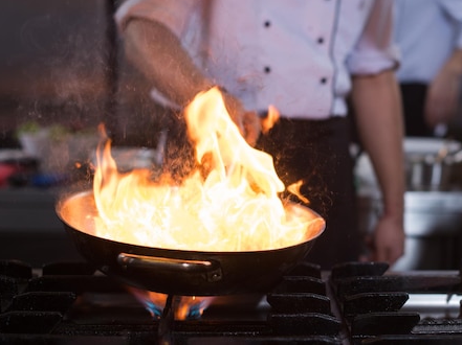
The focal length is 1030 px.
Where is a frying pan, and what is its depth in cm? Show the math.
Pixel: (180, 260)
Endpoints: (71, 239), (289, 269)
Size in the image = √((289 − 71)² + (269 − 239)²) = 220 px
Actual size ≈ 27.8 cm
Depth = focal length × actual size / size in the image = 1030 × 27.8 / 220 = 130.2 cm
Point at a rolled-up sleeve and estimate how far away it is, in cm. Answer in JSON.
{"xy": [377, 31], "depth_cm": 187.5}
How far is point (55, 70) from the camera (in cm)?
161.4
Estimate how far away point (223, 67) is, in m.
1.674
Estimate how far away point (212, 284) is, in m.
1.293
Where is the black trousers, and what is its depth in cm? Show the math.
Pixel: (320, 180)
Endpoints: (298, 119), (348, 260)
Size in the image = √((348 − 298)² + (260 − 119)²) = 150 px
Actual size ≈ 25.8 cm
Depth = focal length × actual size / size in the image = 1030 × 25.8 / 150 = 177.2 cm
